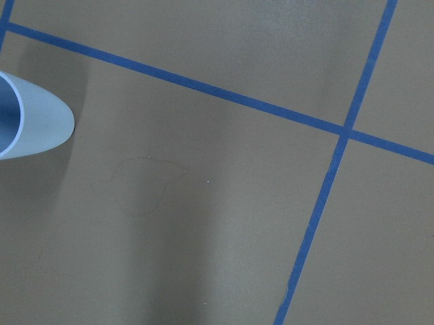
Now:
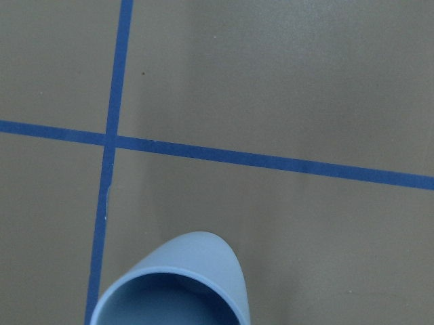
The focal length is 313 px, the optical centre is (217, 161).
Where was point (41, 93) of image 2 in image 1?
out of view
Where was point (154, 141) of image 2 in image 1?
[34, 30]
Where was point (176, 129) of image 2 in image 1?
[50, 24]
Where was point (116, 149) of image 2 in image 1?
[7, 31]
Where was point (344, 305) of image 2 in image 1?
[144, 167]
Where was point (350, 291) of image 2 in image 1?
[150, 157]
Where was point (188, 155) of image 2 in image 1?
[56, 44]
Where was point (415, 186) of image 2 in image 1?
[202, 91]
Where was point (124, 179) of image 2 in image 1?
[8, 54]
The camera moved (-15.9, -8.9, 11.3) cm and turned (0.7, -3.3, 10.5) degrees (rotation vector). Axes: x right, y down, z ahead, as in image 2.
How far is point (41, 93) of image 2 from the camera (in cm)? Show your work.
In image 1: out of view, so can't triangulate
Estimated depth ~ 26.0 cm
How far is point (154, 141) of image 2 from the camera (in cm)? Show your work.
In image 1: (34, 30)
Lens distortion: small
Without the rotation = (34, 30) rotated by (-0.7, 3.3, -10.5) degrees = (39, 71)
Disparity in x = 39 - 154 = -115 px
Pixels from centre = 39 - 217 = -178 px
Depth = (focal length * move right - pixels from centre * move ahead) / disparity = (313 * (-15.9) - (-178) * 11.3) / (-115) = (-4976.7 - (-2011.4)) / (-115) = -2965.3 / (-115) = 25.8 cm
